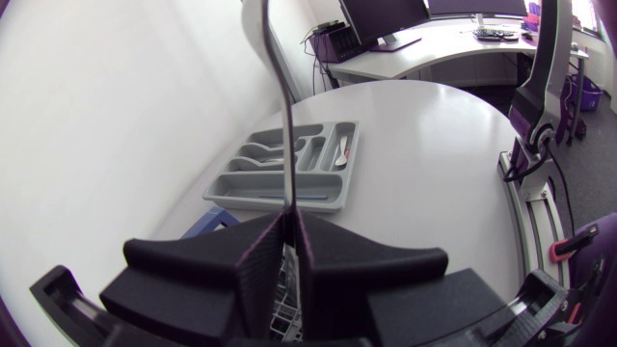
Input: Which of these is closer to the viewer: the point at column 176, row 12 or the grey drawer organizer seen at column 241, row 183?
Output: The grey drawer organizer seen at column 241, row 183.
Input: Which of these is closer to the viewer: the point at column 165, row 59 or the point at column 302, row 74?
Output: The point at column 165, row 59.
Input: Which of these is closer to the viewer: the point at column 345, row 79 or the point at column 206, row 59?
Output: The point at column 206, row 59.
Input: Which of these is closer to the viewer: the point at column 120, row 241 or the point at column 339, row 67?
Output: The point at column 120, row 241.
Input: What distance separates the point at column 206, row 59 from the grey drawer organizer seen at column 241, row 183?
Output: 60.2 centimeters.
